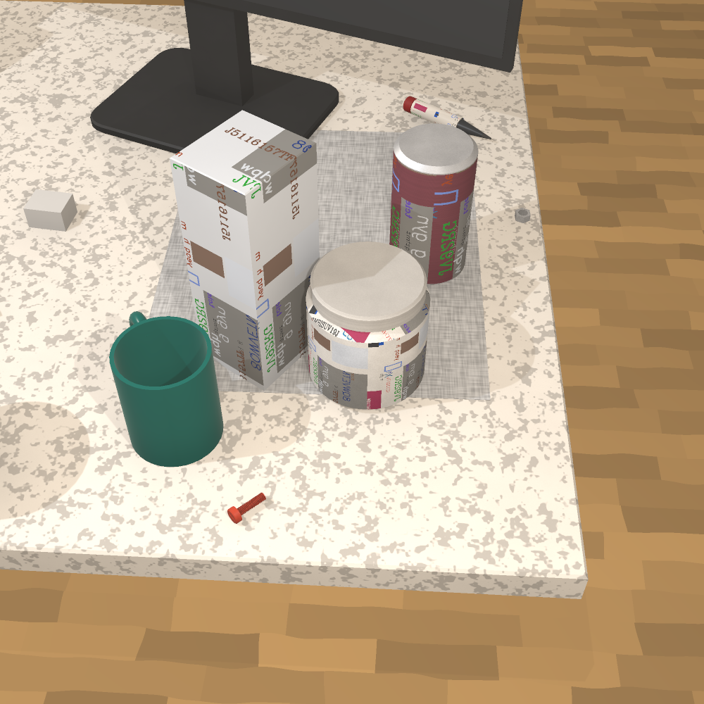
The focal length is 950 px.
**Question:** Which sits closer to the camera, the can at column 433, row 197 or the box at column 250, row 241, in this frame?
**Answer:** box

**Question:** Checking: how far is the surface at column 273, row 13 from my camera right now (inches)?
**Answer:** 34.3

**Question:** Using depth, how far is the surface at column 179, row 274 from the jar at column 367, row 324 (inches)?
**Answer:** 9.4

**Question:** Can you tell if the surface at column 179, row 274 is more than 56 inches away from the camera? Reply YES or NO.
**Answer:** NO.

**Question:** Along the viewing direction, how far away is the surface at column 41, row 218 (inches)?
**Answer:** 33.3

